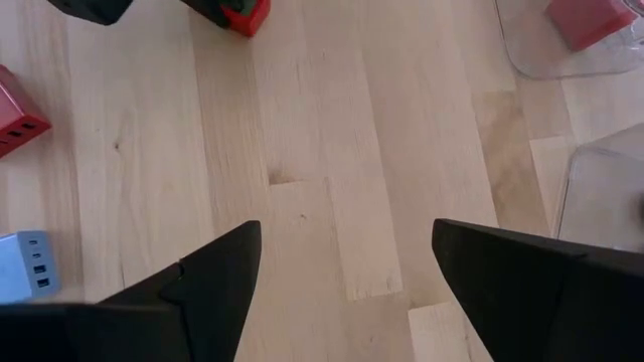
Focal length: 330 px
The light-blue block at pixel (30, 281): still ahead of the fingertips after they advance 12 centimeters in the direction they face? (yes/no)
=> no
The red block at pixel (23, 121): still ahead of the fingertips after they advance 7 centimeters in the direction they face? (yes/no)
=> yes
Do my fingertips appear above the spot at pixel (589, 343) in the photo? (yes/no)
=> Yes.
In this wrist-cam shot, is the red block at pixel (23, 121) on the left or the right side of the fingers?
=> I'm going with left.
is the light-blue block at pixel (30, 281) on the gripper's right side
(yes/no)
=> no
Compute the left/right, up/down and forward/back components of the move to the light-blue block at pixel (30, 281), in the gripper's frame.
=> Go 19.8 centimeters left, 7.9 centimeters down and 7.7 centimeters forward.
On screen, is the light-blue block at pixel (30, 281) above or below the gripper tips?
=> The light-blue block at pixel (30, 281) appears below the gripper tips in the camera image.
